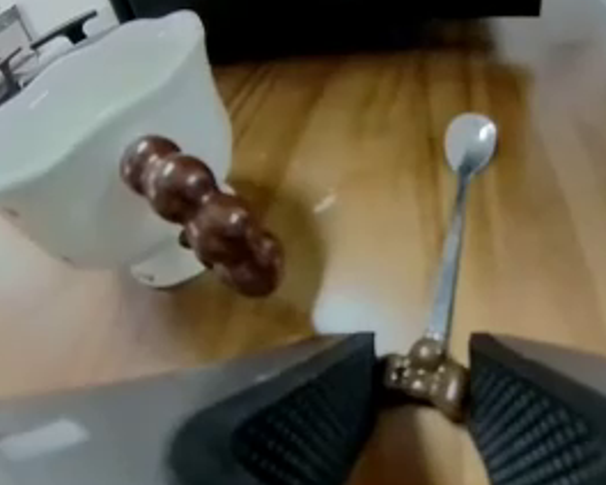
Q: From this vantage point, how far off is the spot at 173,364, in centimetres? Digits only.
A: 14.5
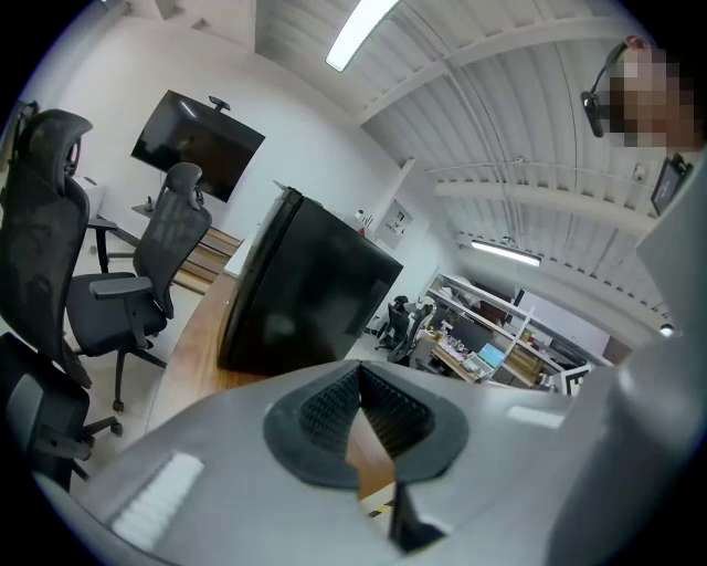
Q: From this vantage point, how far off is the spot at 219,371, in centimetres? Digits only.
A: 32.6
